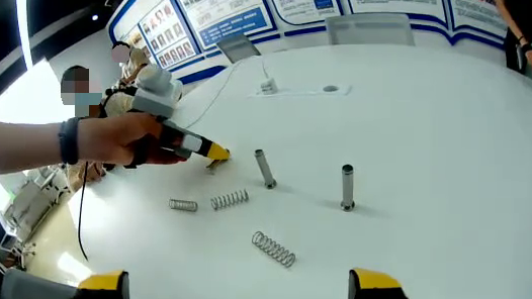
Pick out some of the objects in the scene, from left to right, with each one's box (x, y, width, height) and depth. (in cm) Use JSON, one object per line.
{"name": "black wristband", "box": [59, 117, 21, 48], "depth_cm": 19.7}
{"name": "metal spring", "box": [169, 198, 29, 14], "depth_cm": 30.3}
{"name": "metal spring", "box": [210, 189, 39, 21], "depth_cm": 28.9}
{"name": "gray chair", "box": [216, 34, 45, 29], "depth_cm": 183.8}
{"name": "metal spring", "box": [252, 231, 44, 37], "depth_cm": 21.6}
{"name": "metal cylindrical rod", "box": [255, 150, 22, 39], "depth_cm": 27.9}
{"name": "white power adapter", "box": [260, 78, 18, 17], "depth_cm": 52.1}
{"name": "gray chair", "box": [326, 13, 89, 32], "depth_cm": 68.0}
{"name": "metal cylindrical rod", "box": [341, 165, 14, 46], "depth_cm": 20.8}

